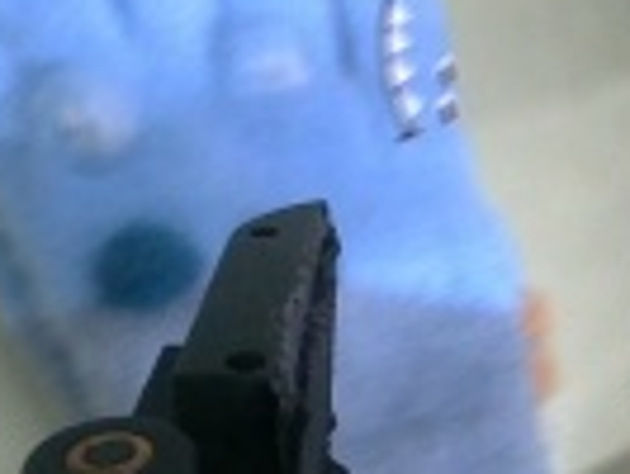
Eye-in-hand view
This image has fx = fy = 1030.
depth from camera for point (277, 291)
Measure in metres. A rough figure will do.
That's 0.09 m.

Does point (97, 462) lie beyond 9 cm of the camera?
No

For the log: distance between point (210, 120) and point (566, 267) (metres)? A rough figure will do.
It comes to 0.09 m.

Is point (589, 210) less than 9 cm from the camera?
No

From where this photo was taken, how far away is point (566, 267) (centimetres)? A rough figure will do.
Maybe 20 cm.

